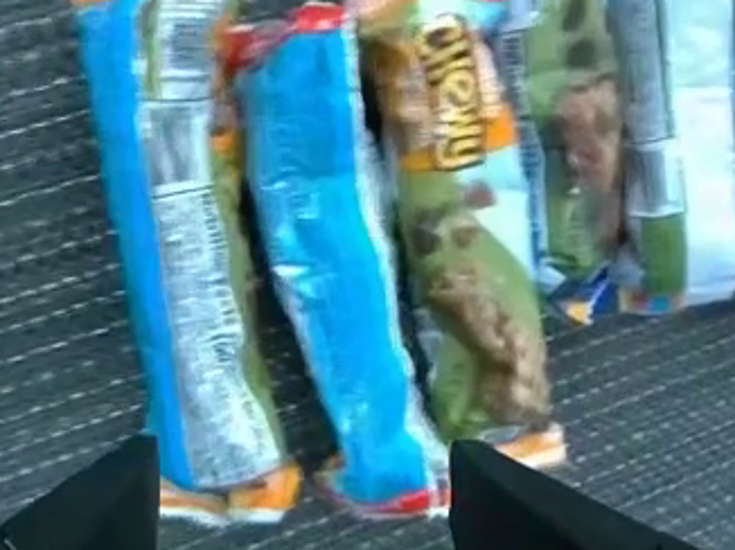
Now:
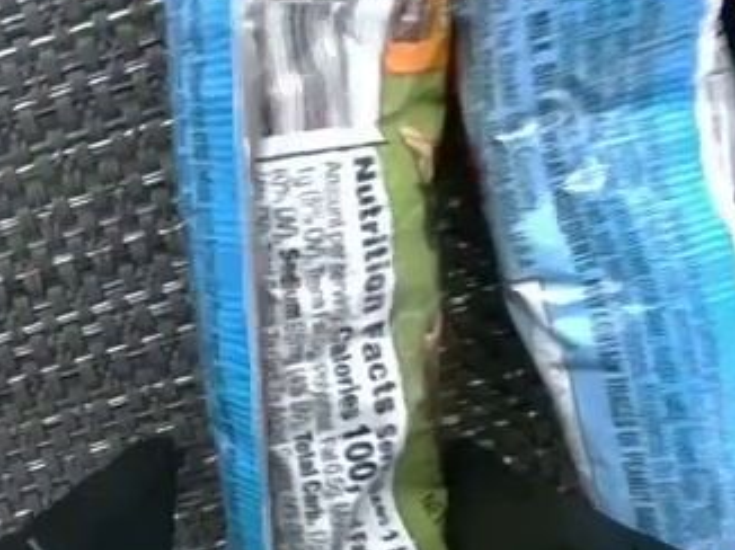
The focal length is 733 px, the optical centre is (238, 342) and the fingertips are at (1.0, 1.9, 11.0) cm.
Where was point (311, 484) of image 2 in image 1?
[197, 365]
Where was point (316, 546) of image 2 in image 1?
[204, 400]
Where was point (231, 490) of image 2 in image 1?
[155, 377]
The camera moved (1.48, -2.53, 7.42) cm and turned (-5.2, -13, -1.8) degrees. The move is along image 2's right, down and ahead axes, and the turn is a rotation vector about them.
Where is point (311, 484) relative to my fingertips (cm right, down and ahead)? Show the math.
In image 1: (197, 365)
Lens distortion: small
Corrected for the turn = (197, 365) rotated by (5.2, 13, 1.8) degrees = (365, 299)
Shift in y = 299 − 484 = -185 px
Pixels from centre = 299 − 342 = -43 px
Depth = (focal length × move down − pixels from centre × move ahead) ÷ shift = (733 × (-2.53) − (-43) × 7.42) ÷ (-185) = (-1854.49 − (-319.06)) ÷ (-185) = -1535.43 ÷ (-185) = 8.3 cm
Right of the camera = (x − centre x) × depth ÷ focal length = (311 − 238) × 8.3 ÷ 733 = 0.8 cm
Down from the camera = (y − centre y) × depth ÷ focal length = (484 − 342) × 8.3 ÷ 733 = 1.6 cm
Offset = (right, down, depth) − fingertips = (0.8, 1.6, 8.3) − (1.0, 1.9, 11.0) = (-0.2, -0.3, -2.7) cm
Between the fingers? maybe
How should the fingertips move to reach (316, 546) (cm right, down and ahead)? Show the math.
In image 1: (204, 400)
Lens distortion: small
Corrected for the turn = (204, 400) rotated by (5.2, 13, 1.8) degrees = (371, 335)
Shift in y = 335 − 546 = -211 px
Pixels from centre = 335 − 342 = -7 px
Depth = (focal length × move down − pixels from centre × move ahead) ÷ shift = (733 × (-2.53) − (-7) × 7.42) ÷ (-211) = (-1854.49 − (-51.94)) ÷ (-211) = -1802.55 ÷ (-211) = 8.5 cm
Right of the camera = (x − centre x) × depth ÷ focal length = (316 − 238) × 8.5 ÷ 733 = 0.9 cm
Down from the camera = (y − centre y) × depth ÷ focal length = (546 − 342) × 8.5 ÷ 733 = 2.4 cm
Offset = (right, down, depth) − fingertips = (0.9, 2.4, 8.5) − (1.0, 1.9, 11.0) = (-0.1, 0.5, -2.5) cm
Between the fingers? yes
